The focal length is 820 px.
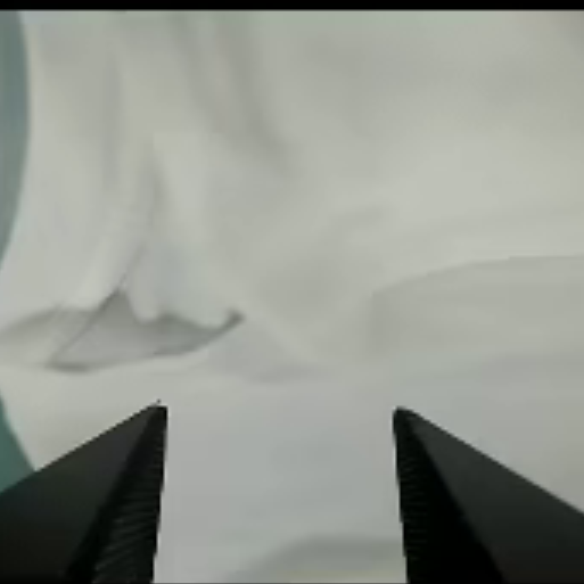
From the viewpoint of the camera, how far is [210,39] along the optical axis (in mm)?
181

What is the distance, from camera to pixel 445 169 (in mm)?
216

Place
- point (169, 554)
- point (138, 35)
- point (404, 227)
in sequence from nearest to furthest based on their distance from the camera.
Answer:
point (138, 35) < point (404, 227) < point (169, 554)

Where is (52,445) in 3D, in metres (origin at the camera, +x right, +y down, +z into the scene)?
(-0.075, 0.048, 0.257)

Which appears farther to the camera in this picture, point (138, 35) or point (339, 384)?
point (339, 384)

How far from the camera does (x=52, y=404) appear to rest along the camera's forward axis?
24.5 centimetres

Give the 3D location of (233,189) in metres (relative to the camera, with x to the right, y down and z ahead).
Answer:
(-0.015, -0.026, 0.209)

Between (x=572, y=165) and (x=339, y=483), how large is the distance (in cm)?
14.3

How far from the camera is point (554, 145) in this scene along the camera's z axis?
0.22 m

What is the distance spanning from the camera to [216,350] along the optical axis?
245 mm

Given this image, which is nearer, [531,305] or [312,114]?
[312,114]

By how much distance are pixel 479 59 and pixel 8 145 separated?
112 millimetres

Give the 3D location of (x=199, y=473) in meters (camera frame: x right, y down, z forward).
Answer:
(-0.032, 0.062, 0.281)

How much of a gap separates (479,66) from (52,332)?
132 millimetres

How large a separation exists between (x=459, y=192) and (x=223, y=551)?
0.17 meters

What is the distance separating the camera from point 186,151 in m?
0.20

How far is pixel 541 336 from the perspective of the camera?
0.891 ft

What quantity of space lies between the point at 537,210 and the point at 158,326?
11.3cm

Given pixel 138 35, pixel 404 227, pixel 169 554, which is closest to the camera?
pixel 138 35

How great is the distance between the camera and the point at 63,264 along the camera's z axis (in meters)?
0.21

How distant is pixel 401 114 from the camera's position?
0.20 meters
